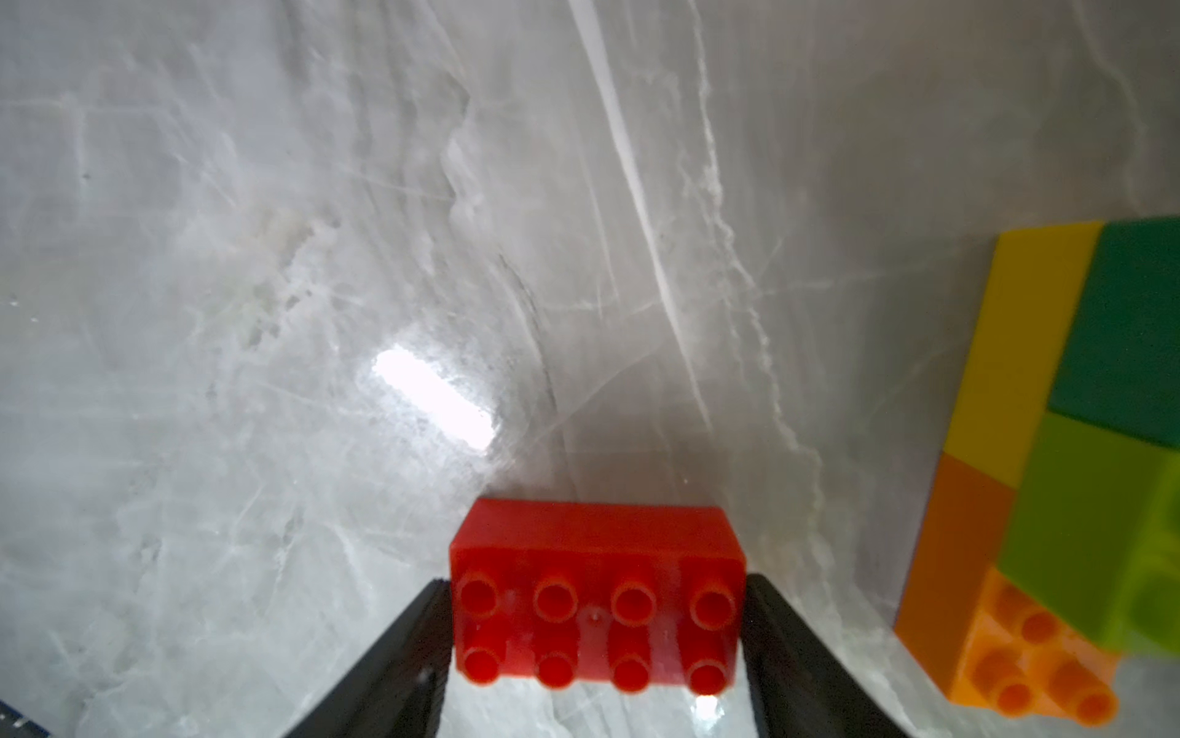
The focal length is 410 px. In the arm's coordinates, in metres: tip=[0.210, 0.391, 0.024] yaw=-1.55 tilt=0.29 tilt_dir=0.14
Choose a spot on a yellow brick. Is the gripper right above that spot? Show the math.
Yellow brick: pixel (1042, 257)
Where the gripper would land: (589, 603)
Gap right in the image ≈ 0.089 m
Gap up in the image ≈ 0.072 m
Image right, in the arm's axes = (cos(yaw), sin(yaw)) = (cos(-1.55), sin(-1.55)) = (0.021, -1.000)
Image up, in the arm's axes = (-sin(yaw), cos(yaw)) = (1.000, 0.021)
Move = gap right × image right + gap up × image up = 0.089 × (0.021, -1.000) + 0.072 × (1.000, 0.021) = (0.074, -0.087) m
Goal = tip + move = (0.210, 0.391) + (0.074, -0.087) = (0.284, 0.304) m
Distance to move = √(0.074² + (-0.087)²) = 0.114 m
Lined up (within 0.02 m)? 0.114 ≥ 0.02, so no
